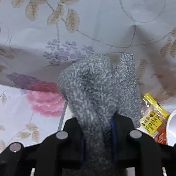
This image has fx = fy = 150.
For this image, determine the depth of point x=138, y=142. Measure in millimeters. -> ~72 millimeters
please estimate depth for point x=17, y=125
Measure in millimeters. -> ~292 millimeters
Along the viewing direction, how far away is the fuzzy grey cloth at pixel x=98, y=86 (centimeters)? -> ~10 centimeters
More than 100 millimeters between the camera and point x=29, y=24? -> yes
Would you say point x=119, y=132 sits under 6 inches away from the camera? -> yes
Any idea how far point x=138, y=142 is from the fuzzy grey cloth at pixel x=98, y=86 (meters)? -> ~0.05 meters
